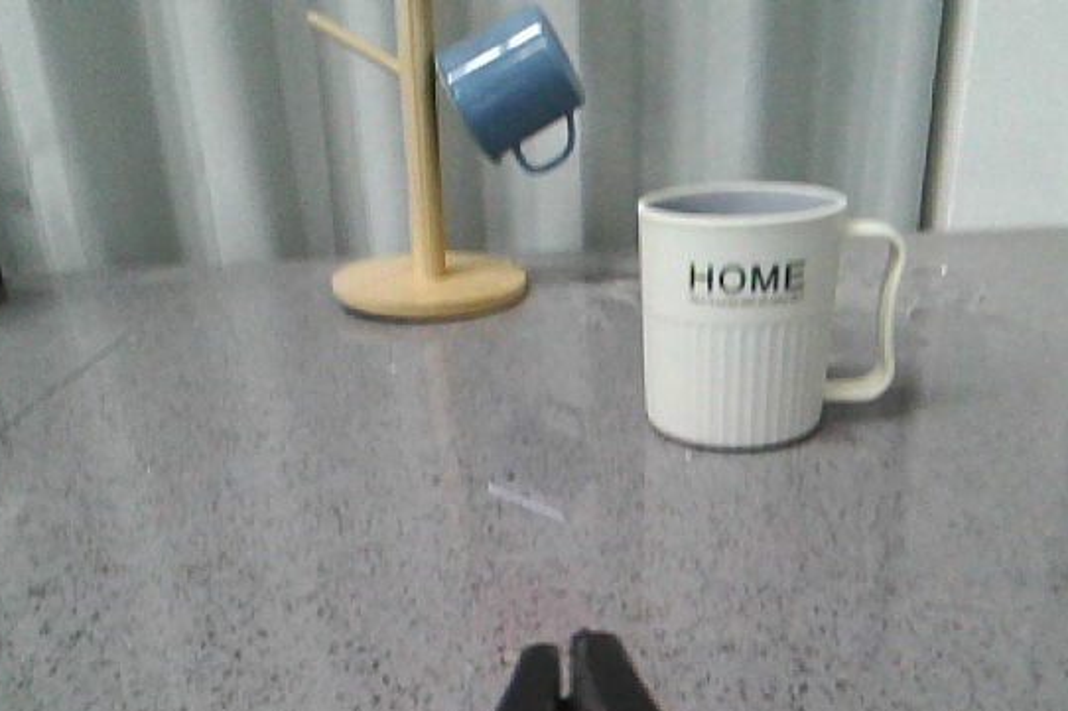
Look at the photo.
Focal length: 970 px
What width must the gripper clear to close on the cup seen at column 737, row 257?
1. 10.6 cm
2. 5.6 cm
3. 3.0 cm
1.
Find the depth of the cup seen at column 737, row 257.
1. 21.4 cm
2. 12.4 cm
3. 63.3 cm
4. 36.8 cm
4.
